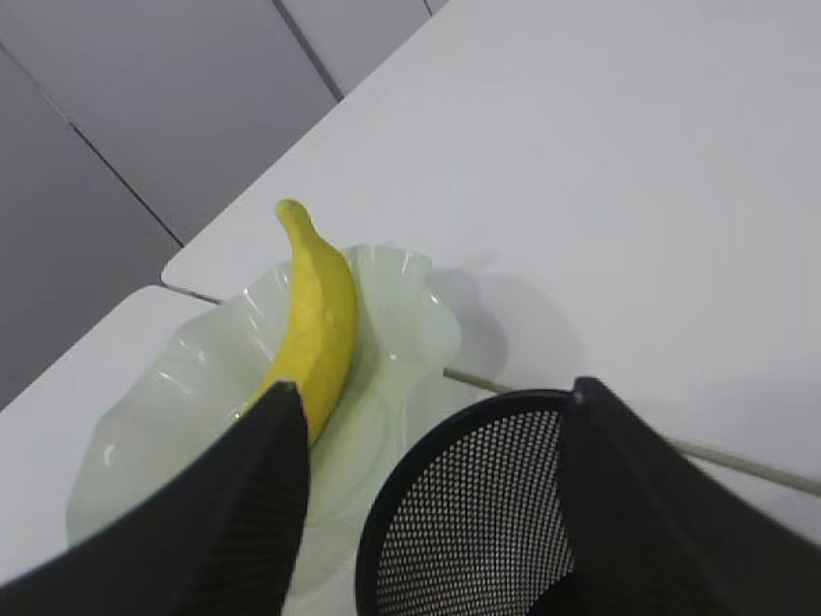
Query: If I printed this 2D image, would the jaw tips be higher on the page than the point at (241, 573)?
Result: yes
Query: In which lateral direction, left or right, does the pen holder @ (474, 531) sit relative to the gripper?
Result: right
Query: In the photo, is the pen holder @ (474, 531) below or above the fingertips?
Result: below
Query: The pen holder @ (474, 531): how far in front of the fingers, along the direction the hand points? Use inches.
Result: approx. 2.2 in
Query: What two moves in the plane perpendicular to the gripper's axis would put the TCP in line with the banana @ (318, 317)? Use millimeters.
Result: left: 57 mm / down: 118 mm
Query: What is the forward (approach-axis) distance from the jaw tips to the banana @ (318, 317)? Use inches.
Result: approx. 9.3 in
